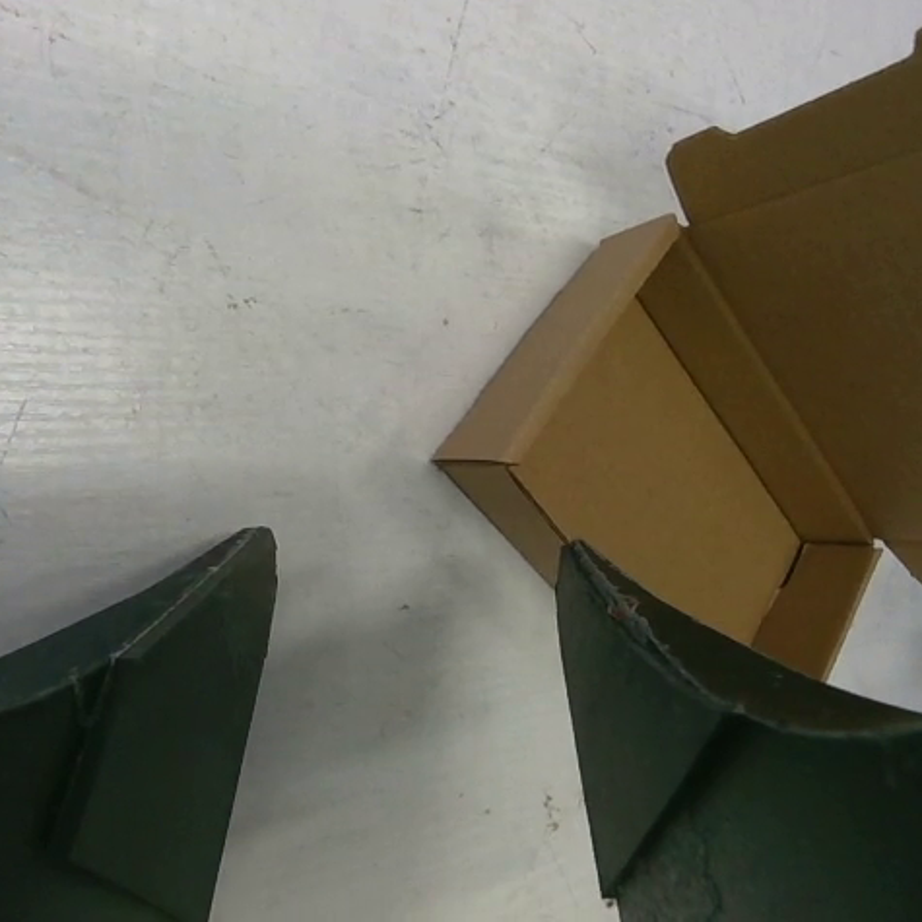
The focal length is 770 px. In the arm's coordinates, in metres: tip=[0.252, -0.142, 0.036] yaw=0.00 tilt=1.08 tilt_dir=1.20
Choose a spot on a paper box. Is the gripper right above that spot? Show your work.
Paper box: at (676, 447)
Where the gripper would land: (361, 549)
Gap right in the picture ≈ 0.098 m
Gap up in the picture ≈ 0.028 m
Picture right, in the arm's axes = (cos(yaw), sin(yaw)) = (cos(0.00), sin(0.00)) = (1.000, 0.000)
Picture up, in the arm's axes = (-sin(yaw), cos(yaw)) = (0.000, 1.000)
Move = gap right × picture right + gap up × picture up = 0.098 × (1.000, 0.000) + 0.028 × (0.000, 1.000) = (0.098, 0.028) m
Target = tip + move = (0.252, -0.142) + (0.098, 0.028) = (0.350, -0.114) m
Length of the move = √(0.098² + 0.028²) = 0.102 m
Lined up (within 0.02 m)? 0.102 ≥ 0.02, so no
